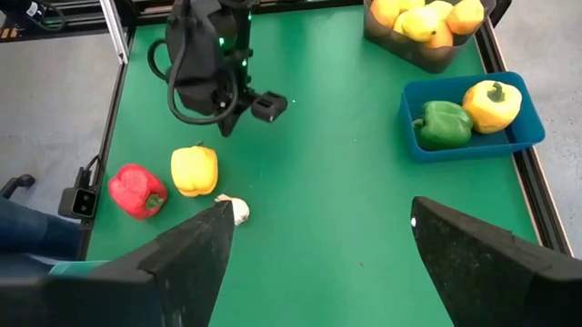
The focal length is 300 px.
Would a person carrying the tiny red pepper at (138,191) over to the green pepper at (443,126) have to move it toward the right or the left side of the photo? right
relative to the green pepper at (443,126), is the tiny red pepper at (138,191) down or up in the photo down
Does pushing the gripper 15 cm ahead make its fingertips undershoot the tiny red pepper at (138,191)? yes
